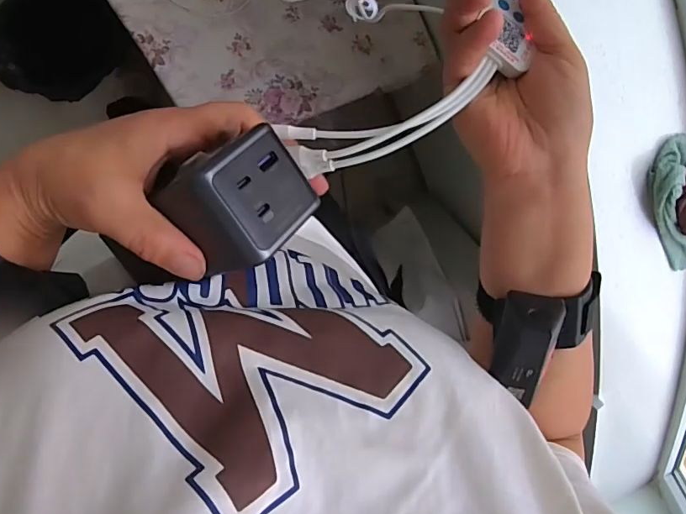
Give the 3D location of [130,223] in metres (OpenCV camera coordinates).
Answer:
(-0.093, -0.016, 0.214)

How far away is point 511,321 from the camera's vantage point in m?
0.26

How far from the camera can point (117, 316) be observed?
0.21 metres

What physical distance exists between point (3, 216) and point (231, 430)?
163 millimetres

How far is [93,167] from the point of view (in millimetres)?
216

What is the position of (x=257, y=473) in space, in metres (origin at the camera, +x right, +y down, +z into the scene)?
(-0.028, 0.077, 0.171)

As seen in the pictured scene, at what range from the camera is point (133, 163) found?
222mm

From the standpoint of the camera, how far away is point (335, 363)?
0.22 m

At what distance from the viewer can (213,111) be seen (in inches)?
9.43

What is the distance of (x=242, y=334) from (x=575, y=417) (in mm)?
241

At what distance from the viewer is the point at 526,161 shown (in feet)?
0.83

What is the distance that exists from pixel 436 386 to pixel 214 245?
0.12 m

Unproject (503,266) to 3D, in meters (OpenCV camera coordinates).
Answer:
(0.090, 0.003, 0.278)

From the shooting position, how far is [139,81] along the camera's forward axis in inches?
39.50

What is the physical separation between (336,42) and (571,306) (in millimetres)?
559

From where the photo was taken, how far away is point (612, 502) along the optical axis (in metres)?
0.75
